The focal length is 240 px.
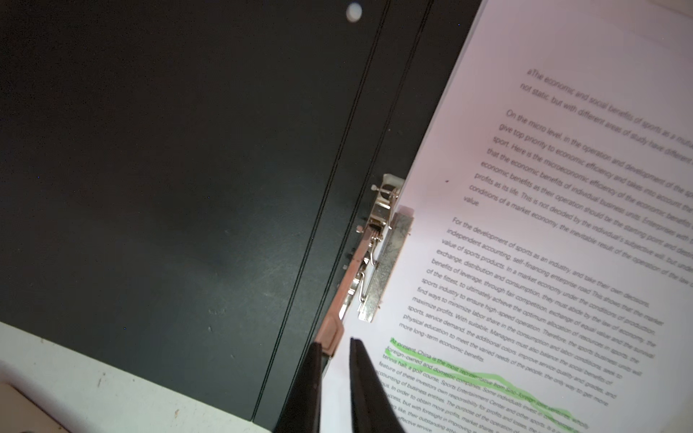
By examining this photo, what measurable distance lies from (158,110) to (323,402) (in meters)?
0.22

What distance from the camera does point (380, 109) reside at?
13.5 cm

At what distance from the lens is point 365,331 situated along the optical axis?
0.17m

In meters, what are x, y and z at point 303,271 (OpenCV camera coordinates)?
(-0.020, 0.035, 0.162)

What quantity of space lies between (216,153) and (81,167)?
9.4 centimetres

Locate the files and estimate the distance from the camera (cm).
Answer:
(543, 224), 14.1 cm

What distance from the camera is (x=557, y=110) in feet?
0.42

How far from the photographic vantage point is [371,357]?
0.564 feet

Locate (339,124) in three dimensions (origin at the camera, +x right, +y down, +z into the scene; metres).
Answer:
(0.003, -0.049, 0.139)

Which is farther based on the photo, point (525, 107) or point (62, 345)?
point (62, 345)

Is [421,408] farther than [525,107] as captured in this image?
Yes

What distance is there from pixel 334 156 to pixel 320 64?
47mm

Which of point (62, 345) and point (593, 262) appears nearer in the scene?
point (593, 262)

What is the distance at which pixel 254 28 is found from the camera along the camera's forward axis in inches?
5.19

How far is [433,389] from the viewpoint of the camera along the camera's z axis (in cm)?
17.2

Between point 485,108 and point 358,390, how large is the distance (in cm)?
13.9

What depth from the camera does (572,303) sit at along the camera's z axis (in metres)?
0.15

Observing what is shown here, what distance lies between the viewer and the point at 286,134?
0.14m

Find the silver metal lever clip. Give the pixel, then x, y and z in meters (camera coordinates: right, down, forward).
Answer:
(386, 262), at (0.034, 0.028, 0.154)
